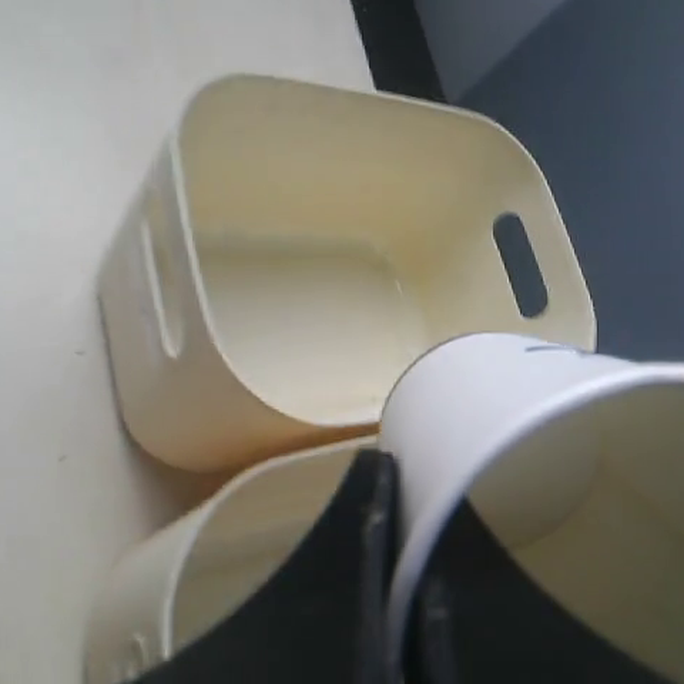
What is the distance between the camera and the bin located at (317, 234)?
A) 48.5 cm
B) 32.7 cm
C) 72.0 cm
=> A
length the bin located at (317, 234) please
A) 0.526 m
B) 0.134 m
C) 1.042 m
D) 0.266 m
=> D
